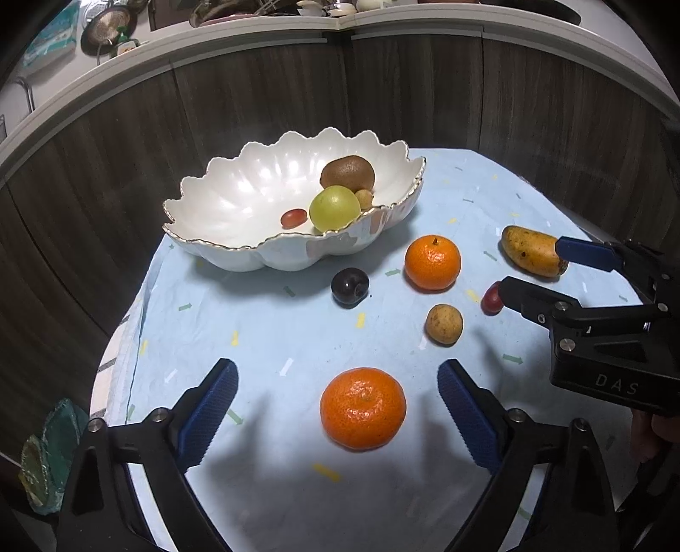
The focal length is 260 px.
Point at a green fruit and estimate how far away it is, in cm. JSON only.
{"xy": [334, 207], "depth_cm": 22.3}
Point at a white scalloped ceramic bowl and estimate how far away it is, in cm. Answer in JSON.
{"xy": [225, 217], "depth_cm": 29.7}
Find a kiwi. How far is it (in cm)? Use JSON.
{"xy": [350, 171], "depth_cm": 26.8}
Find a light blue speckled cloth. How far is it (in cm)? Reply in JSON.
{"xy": [272, 483], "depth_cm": 11.4}
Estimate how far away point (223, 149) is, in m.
0.461
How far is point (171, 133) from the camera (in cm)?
36.2
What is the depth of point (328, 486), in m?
0.112
